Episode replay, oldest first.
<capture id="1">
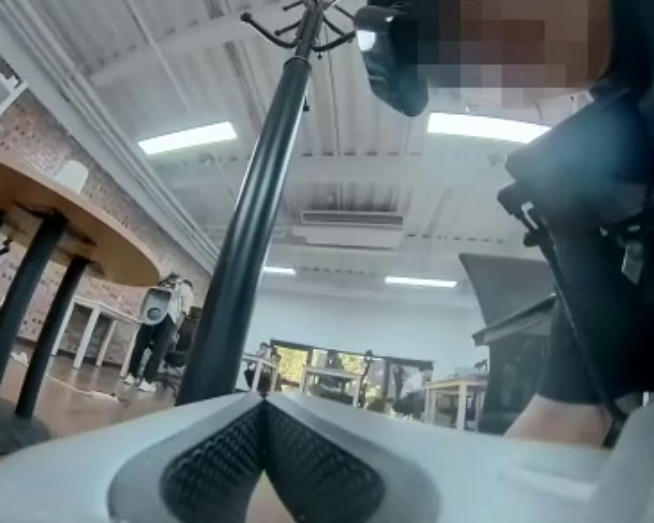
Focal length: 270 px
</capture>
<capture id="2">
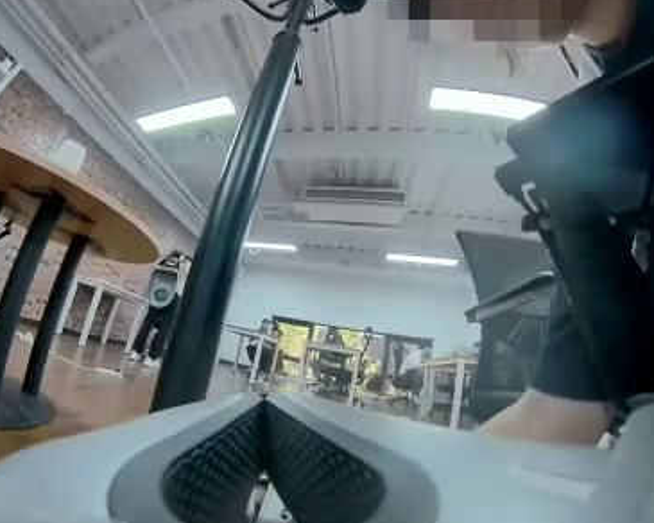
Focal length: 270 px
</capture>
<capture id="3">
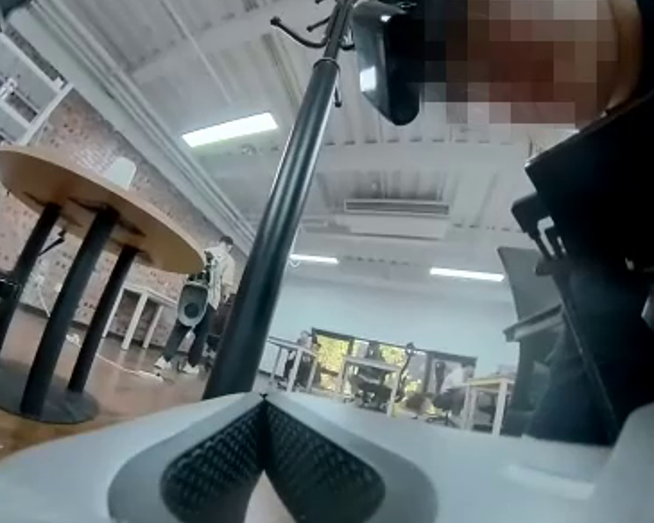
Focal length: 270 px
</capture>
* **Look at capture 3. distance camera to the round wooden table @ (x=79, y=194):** 0.6 m.
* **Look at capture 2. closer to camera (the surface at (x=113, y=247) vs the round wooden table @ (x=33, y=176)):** The round wooden table @ (x=33, y=176).
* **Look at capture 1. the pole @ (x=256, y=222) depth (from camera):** 0.3 m.
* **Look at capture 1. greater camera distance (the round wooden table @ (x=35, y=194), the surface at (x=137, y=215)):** The surface at (x=137, y=215).
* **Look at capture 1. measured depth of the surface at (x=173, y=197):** 3.3 m.
